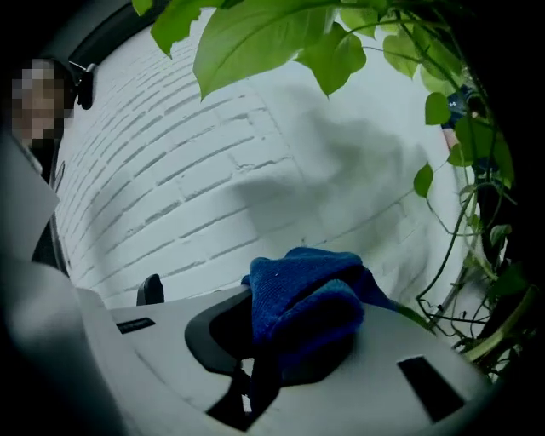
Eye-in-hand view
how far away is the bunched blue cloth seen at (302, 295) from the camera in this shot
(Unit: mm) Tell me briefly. The camera is separated from the bunched blue cloth seen at (302, 295) by 65mm.
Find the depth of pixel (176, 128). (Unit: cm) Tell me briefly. In camera coordinates, pixel (176, 128) has a depth of 23.8cm.
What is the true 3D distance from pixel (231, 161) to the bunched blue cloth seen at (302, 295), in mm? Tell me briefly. The estimated distance from the bunched blue cloth seen at (302, 295) to pixel (231, 161) is 270mm.
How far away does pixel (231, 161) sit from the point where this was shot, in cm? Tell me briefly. The range from the camera to pixel (231, 161) is 25.3cm.
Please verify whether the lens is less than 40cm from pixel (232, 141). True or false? true
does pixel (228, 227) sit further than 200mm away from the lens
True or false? true
